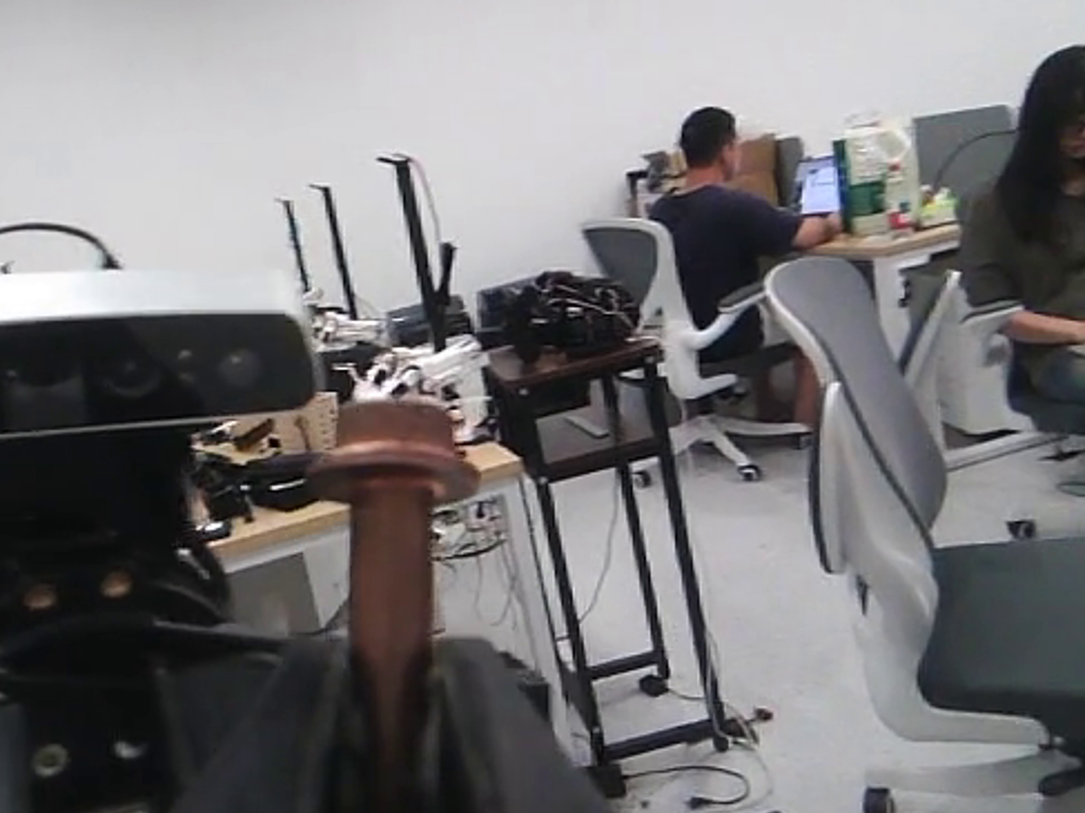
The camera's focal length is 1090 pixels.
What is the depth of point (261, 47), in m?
4.731
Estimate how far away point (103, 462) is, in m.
0.194
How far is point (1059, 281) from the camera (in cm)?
256.2
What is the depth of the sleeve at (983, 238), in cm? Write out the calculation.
Actual size ≈ 24.4 cm
Endpoints: (977, 204), (995, 301)
Apparent size = sqrt((995 - 977)^2 + (301 - 204)^2) = 99 px
Depth = focal length * actual size / apparent size = 1090 * 24.4 / 99 = 268.6 cm
